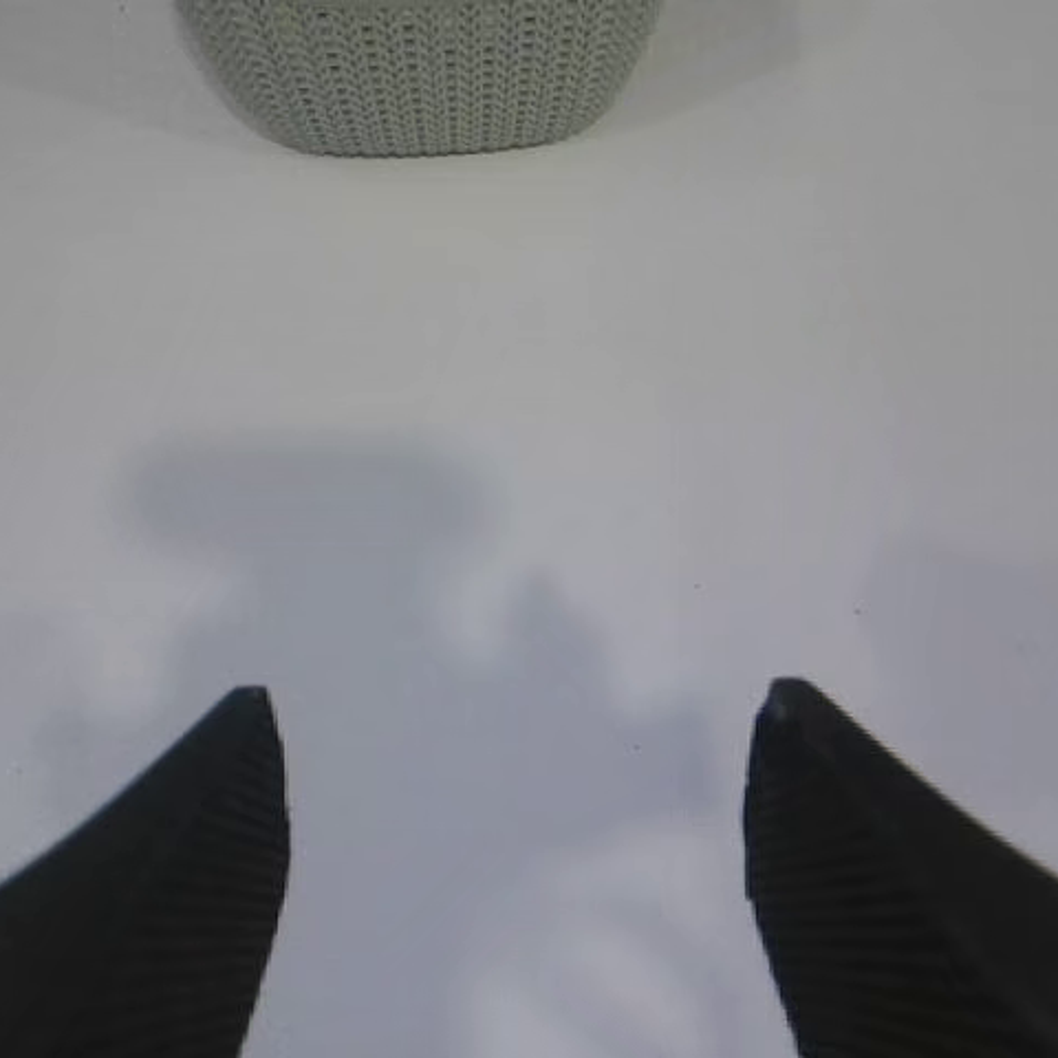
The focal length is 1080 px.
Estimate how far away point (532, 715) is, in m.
0.278
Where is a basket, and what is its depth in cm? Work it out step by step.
Pixel: (378, 78)
Edges: (221, 78), (627, 78)
Span in pixels = 627 - 221 = 406 px
Physical span: about 12.1 cm
Distance = focal length * physical span / span in pixels = 1080 * 12.1 / 406 = 32.2 cm
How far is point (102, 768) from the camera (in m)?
0.271
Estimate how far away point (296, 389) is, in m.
0.315
